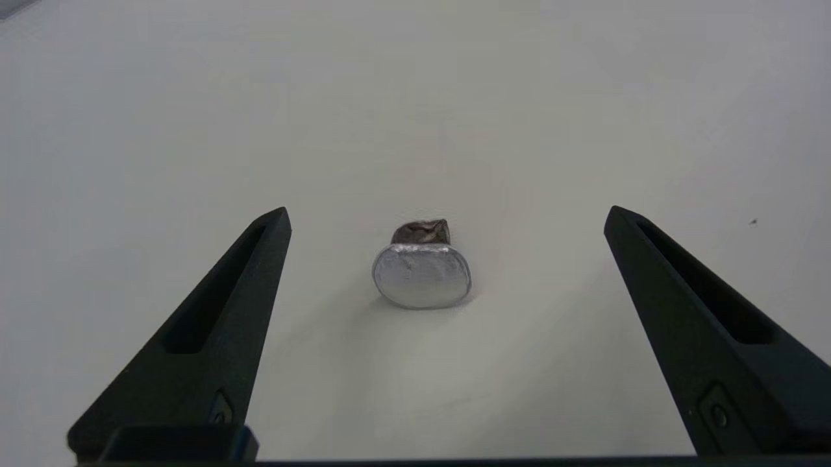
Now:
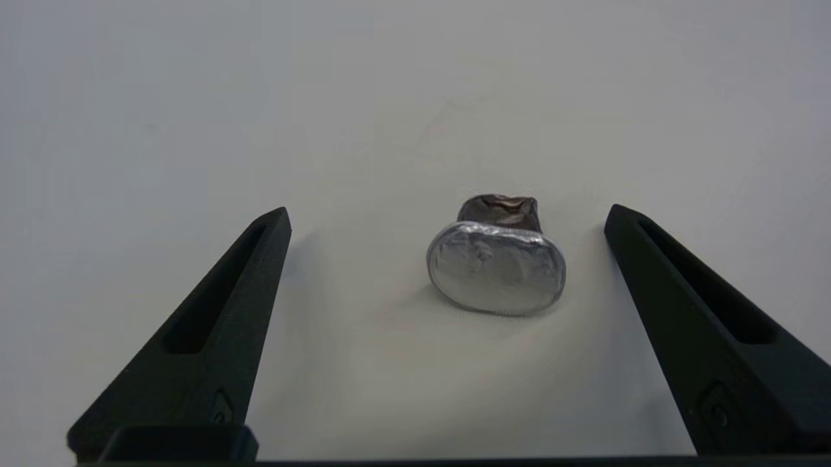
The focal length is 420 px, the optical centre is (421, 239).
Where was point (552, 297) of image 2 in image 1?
[466, 288]
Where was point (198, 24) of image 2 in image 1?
[166, 118]
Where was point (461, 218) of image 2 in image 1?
[393, 241]
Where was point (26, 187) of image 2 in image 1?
[40, 272]
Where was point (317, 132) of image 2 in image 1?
[277, 193]
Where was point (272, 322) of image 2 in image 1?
[264, 344]
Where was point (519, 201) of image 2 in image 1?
[434, 223]
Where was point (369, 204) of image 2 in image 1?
[326, 242]
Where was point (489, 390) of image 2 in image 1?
[434, 364]
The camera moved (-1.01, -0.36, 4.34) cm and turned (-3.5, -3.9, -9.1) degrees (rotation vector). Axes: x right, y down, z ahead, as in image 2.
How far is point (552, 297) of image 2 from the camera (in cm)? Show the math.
In image 1: (466, 288)
Lens distortion: small
Without the rotation = (466, 288) rotated by (3.5, 3.9, 9.1) degrees = (488, 271)
Disparity in x = 488 − 552 = -64 px
Pixels from centre = 488 − 421 = 67 px
Depth = (focal length × move right − pixels from centre × move ahead) ÷ disparity = (420 × (-1.01) − 67 × 4.34) ÷ (-64) = (-424.2 − 290.78) ÷ (-64) = -714.98 ÷ (-64) = 11.2 cm
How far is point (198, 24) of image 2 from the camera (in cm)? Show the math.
In image 1: (166, 118)
Lens distortion: small
Without the rotation = (166, 118) rotated by (3.5, 3.9, 9.1) degrees = (222, 58)
Disparity in y = 58 − 24 = 34 px
Pixels from centre = 58 − 239 = -181 px
Depth = (focal length × move down − pixels from centre × move ahead) ÷ disparity = (420 × (-0.36) − (-181) × 4.34) ÷ 34 = (-151.2 − (-785.54)) ÷ 34 = 634.34 ÷ 34 = 18.7 cm
